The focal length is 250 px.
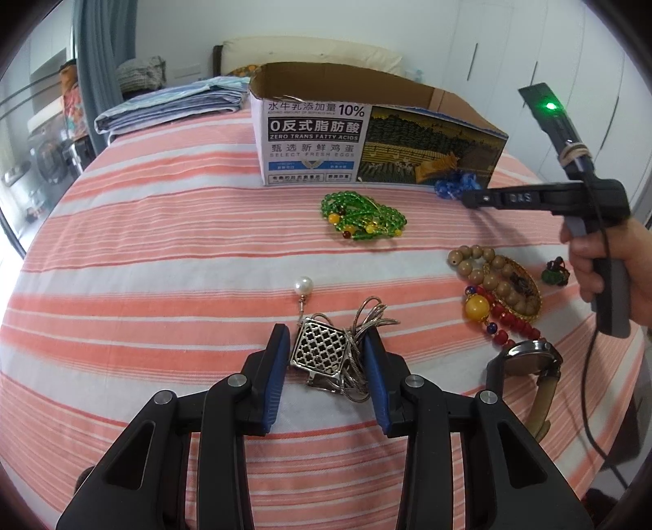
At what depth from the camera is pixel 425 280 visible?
0.16m

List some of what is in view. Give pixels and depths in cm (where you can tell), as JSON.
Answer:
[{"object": "green bead necklace", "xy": [361, 218]}, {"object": "pearl earring", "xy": [304, 285], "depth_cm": 14.7}, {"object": "cardboard box", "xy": [310, 143], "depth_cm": 19.1}, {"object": "silver lattice pendant", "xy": [322, 353], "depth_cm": 11.0}, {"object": "striped bedspread", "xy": [163, 253], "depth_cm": 15.3}, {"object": "wristwatch", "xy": [526, 359], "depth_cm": 10.0}]

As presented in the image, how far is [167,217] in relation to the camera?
0.18 m

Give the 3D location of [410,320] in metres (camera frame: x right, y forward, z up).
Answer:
(0.052, 0.141, -0.030)

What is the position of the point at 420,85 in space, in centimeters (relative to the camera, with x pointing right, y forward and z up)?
(16.2, 31.1, 30.7)

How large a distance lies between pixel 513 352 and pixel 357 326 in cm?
9.1

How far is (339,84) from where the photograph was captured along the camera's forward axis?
302 millimetres

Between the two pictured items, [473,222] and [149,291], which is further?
[473,222]

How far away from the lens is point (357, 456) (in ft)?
0.30

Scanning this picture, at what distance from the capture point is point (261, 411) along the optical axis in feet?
0.22

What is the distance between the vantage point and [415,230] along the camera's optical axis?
0.645ft

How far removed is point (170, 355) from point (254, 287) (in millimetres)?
64

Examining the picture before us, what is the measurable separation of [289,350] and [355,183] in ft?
0.58

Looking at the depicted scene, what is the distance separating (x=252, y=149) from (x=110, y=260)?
0.20 m

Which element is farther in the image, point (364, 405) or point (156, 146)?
point (156, 146)

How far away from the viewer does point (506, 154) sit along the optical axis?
44.2 cm

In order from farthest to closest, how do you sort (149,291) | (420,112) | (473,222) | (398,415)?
(473,222), (420,112), (149,291), (398,415)

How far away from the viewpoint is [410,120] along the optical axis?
0.602 ft
